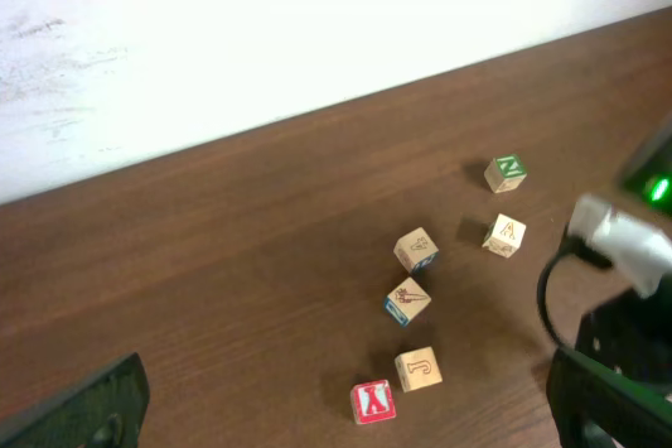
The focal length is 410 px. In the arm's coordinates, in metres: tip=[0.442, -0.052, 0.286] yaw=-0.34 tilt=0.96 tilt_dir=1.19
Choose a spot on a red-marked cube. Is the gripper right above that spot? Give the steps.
Red-marked cube: pixel (372, 403)
Going straight down, the gripper lands at: (328, 431)
Error right in the picture ≈ 0.035 m
Error up in the picture ≈ 0.020 m
Picture right, in the arm's axes = (cos(yaw), sin(yaw)) = (cos(-0.34), sin(-0.34)) = (0.943, -0.333)
Picture up, in the arm's axes = (-sin(yaw), cos(yaw)) = (0.333, 0.943)
Move = error right × picture right + error up × picture up = 0.035 × (0.943, -0.333) + 0.020 × (0.333, 0.943) = (0.040, 0.007) m
New position = tip + move = (0.442, -0.052) + (0.040, 0.007) = (0.482, -0.045) m
Length of the move = √(0.040² + 0.007²) = 0.041 m
Lined up (within 0.02 m)? 0.041 ≥ 0.02, so no
